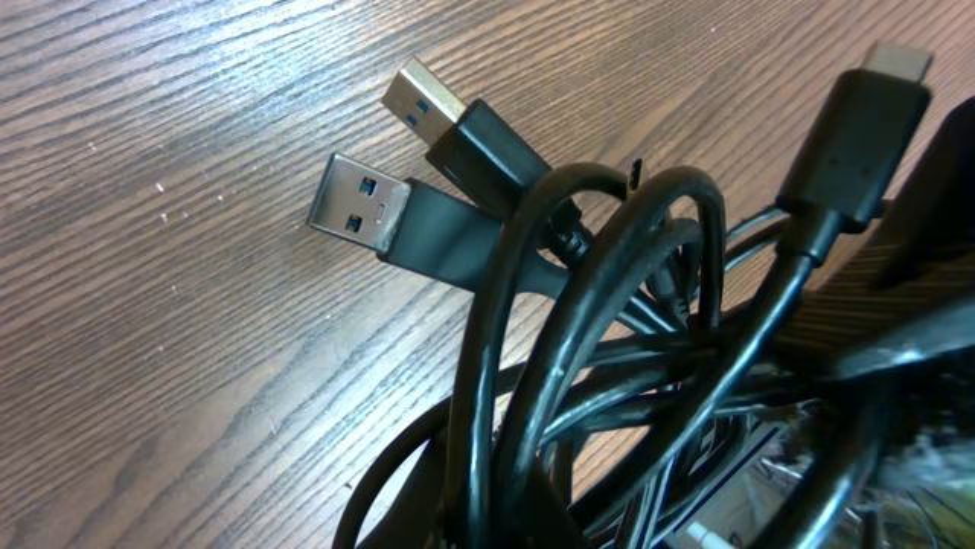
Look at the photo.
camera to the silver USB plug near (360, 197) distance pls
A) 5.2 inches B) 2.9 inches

B

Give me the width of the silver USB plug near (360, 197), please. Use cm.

1.2 centimetres

